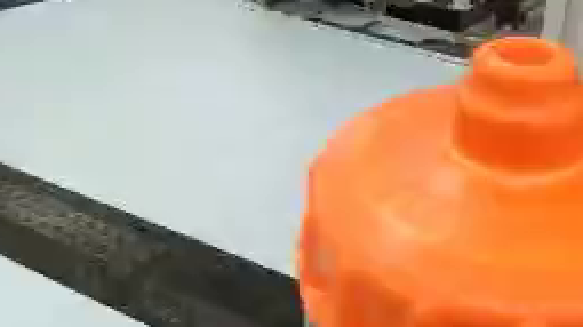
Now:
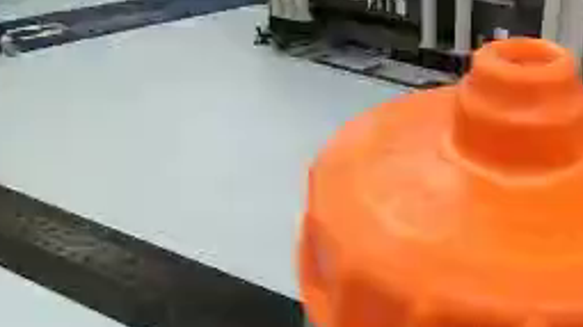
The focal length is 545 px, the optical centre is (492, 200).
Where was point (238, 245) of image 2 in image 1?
[221, 215]
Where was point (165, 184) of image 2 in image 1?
[144, 149]
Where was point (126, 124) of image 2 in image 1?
[104, 86]
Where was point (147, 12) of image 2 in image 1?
out of view
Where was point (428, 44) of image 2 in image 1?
out of view
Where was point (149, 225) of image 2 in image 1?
[126, 193]
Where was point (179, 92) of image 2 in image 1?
[161, 52]
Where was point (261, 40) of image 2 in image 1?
out of view
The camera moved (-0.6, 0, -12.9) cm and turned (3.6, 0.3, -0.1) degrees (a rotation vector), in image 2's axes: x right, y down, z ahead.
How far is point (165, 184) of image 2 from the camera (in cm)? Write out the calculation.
In image 1: (144, 149)
Lens distortion: small
Without the rotation = (144, 149) rotated by (-3.6, -0.3, 0.1) degrees = (141, 183)
Shift in x = 141 - 165 = -24 px
Pixels from centre = 141 - 492 = -351 px
Depth = (focal length × move right - pixels from centre × move ahead) / shift = (545 × (-0.6) - (-351) × (-12.9)) / (-24) = (-327 - 4527.9) / (-24) = -4854.9 / (-24) = 202.3 cm
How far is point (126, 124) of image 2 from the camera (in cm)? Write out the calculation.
In image 1: (104, 86)
Lens distortion: small
Without the rotation = (104, 86) rotated by (-3.6, -0.3, 0.1) degrees = (104, 120)
Shift in x = 104 - 126 = -22 px
Pixels from centre = 104 - 492 = -388 px
Depth = (focal length × move right - pixels from centre × move ahead) / shift = (545 × (-0.6) - (-388) × (-12.9)) / (-22) = (-327 - 5005.2) / (-22) = -5332.2 / (-22) = 242.4 cm
